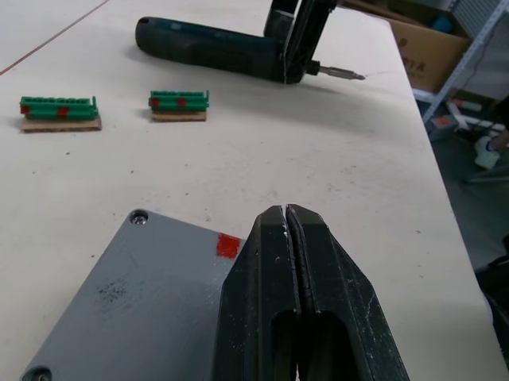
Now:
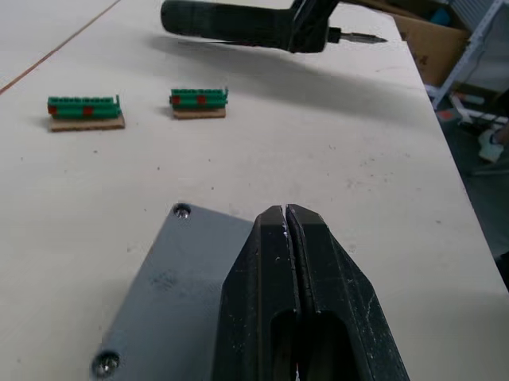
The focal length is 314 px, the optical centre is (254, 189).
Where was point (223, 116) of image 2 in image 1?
[204, 119]
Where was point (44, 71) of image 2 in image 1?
[23, 70]
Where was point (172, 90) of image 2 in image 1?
[152, 92]
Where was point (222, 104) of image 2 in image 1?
[203, 107]
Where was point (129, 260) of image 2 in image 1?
[92, 267]
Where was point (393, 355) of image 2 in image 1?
on the gripper
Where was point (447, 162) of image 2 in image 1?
[432, 170]
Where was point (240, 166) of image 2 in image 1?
[217, 171]
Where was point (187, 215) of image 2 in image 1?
[144, 222]
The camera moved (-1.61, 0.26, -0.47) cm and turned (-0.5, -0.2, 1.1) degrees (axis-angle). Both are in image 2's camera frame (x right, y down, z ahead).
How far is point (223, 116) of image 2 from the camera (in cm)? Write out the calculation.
In image 1: (204, 119)
Lens distortion: small
Corrected for the turn = (204, 119) rotated by (0.5, 0.2, -1.1) degrees = (204, 117)
Parallax in x = 204 - 223 = -19 px
Pixels from centre = 204 - 254 = -50 px
Depth = (focal length * move right - pixels from centre * move ahead) / parallax = (314 * (-1.61) - (-50) * (-0.47)) / (-19) = (-505.54 - 23.5) / (-19) = -529.04 / (-19) = 27.8 cm
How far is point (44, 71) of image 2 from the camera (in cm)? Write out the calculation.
In image 1: (23, 70)
Lens distortion: small
Corrected for the turn = (23, 70) rotated by (0.5, 0.2, -1.1) degrees = (22, 72)
Parallax in x = 22 - 44 = -22 px
Pixels from centre = 22 - 254 = -232 px
Depth = (focal length * move right - pixels from centre * move ahead) / parallax = (314 * (-1.61) - (-232) * (-0.47)) / (-22) = (-505.54 - 109.04) / (-22) = -614.58 / (-22) = 27.9 cm
